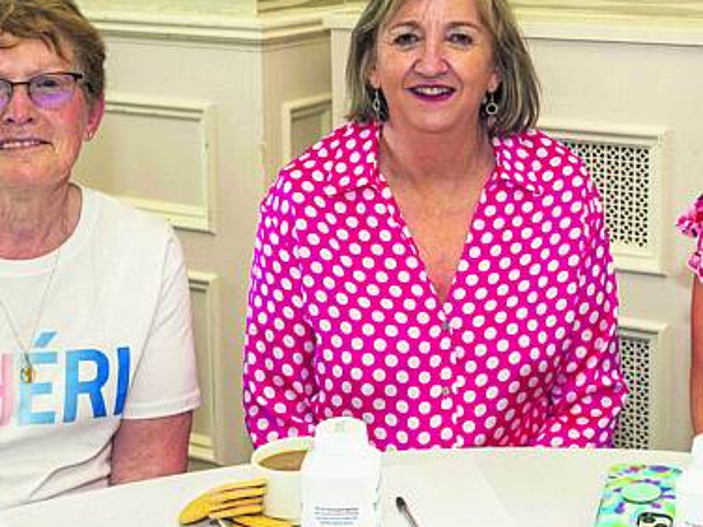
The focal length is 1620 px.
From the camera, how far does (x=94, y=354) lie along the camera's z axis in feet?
6.90

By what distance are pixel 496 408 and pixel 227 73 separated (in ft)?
4.39

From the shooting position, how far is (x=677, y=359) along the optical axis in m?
3.15

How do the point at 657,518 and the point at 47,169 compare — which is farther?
the point at 47,169

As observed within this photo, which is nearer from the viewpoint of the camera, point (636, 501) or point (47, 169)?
point (636, 501)

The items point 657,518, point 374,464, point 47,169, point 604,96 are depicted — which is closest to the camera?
point 374,464

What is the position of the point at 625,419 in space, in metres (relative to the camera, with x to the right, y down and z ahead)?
(0.55, 0.32, 3.25)

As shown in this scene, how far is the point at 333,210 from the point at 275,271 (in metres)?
0.12

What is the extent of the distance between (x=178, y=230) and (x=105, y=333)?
1424 mm

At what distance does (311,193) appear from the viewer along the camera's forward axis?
7.49 feet

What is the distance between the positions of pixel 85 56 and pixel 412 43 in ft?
1.49

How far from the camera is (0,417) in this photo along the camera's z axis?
207 centimetres

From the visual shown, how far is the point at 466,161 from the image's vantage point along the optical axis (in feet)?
7.60

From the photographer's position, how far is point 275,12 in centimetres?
337

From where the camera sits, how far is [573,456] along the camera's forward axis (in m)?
1.80

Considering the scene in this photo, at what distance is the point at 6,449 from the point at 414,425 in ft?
1.79

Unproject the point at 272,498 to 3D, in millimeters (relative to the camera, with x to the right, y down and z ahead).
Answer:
(-79, 234, 1624)

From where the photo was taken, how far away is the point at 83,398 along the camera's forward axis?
2.10 m

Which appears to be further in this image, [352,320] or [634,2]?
[634,2]

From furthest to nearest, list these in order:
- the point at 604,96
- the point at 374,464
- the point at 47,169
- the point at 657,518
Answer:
the point at 604,96 → the point at 47,169 → the point at 657,518 → the point at 374,464

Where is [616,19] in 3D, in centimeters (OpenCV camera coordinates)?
(52, -48, 316)

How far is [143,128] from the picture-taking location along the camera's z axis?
3.51 m

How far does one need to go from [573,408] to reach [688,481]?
1.10m
